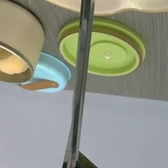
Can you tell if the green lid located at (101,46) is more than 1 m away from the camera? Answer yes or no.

No

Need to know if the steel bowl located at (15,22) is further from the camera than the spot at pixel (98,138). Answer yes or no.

No

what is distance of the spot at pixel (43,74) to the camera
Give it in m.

0.486 m

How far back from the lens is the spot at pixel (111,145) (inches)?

23.5 in

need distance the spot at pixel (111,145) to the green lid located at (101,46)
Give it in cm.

26.1 cm

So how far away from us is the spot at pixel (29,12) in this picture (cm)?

38.3 cm

